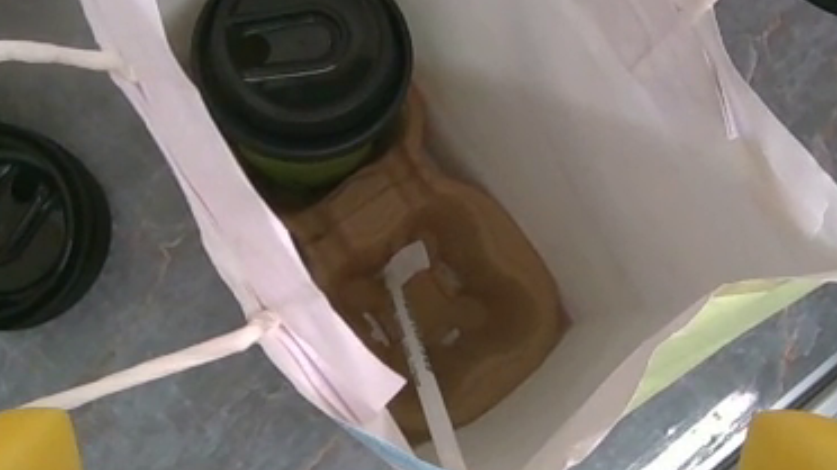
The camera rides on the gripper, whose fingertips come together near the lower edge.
(1) How far do I need to slide sideways to line up with the bag near <633, 75>?
Solution: right: 6.8 cm
(2) How far does the TCP still need to travel forward to reach the level of the bag near <633, 75>?
Solution: around 17.9 cm
(3) Give the straight-line distance between the carrier tray near <442, 277> and the tool tip.
Solution: around 35.1 cm
